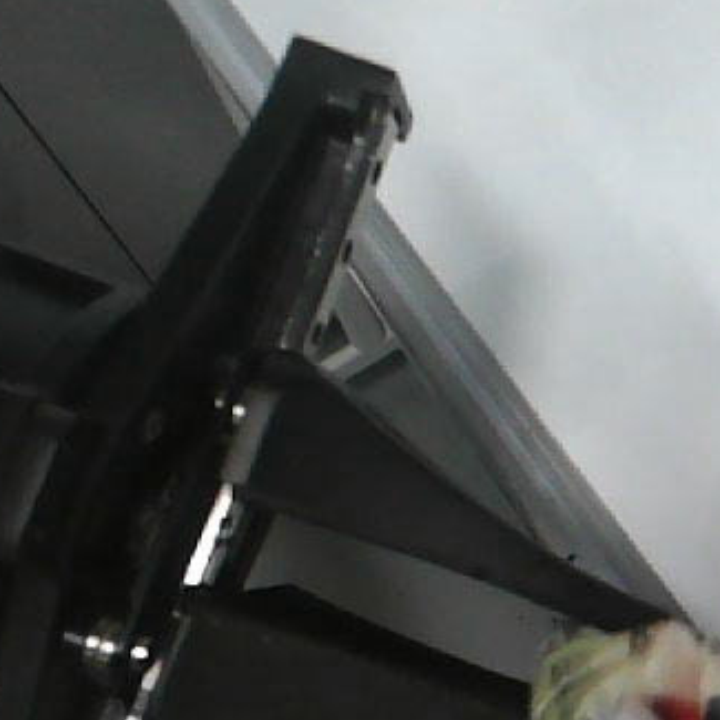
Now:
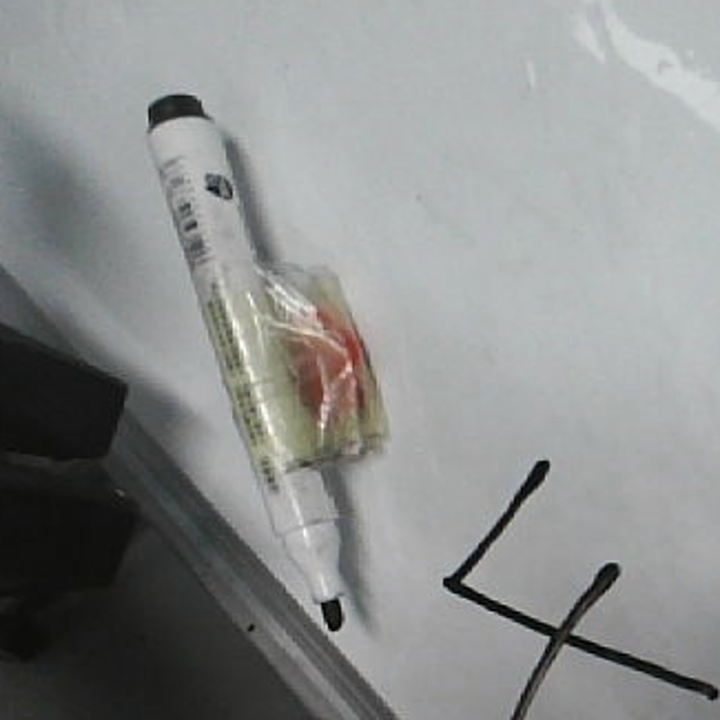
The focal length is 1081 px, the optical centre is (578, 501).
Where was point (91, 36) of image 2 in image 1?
out of view
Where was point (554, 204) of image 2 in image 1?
out of view
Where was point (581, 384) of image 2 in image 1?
out of view
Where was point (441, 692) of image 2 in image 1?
out of view
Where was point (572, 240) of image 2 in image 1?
out of view
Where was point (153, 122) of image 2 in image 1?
out of view
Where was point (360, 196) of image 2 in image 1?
out of view
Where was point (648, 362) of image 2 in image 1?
out of view
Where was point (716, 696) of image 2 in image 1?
out of view
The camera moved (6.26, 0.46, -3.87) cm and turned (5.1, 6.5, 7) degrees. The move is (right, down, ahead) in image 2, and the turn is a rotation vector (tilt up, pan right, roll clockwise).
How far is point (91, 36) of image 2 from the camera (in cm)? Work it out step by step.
In image 1: out of view, so can't triangulate
Depth ≈ 31.7 cm
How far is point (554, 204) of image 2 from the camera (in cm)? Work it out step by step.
In image 1: out of view, so can't triangulate
Depth ≈ 23.5 cm
